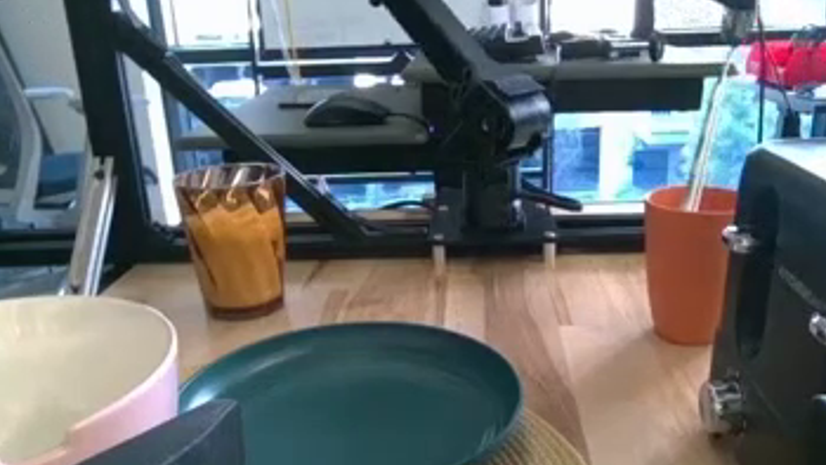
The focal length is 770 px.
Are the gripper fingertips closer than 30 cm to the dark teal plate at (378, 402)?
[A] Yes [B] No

[B] No

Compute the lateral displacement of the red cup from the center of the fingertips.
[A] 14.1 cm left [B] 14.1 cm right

[B] 14.1 cm right

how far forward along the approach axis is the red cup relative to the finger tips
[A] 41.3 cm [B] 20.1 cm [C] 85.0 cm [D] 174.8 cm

[A] 41.3 cm

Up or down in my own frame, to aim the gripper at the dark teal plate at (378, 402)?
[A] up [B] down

[B] down

